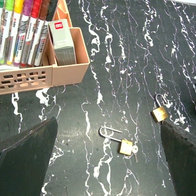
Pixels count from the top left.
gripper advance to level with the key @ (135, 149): 3.4 in.
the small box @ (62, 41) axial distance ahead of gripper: 6.8 in.
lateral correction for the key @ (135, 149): Right.
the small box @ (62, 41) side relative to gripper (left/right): Left.
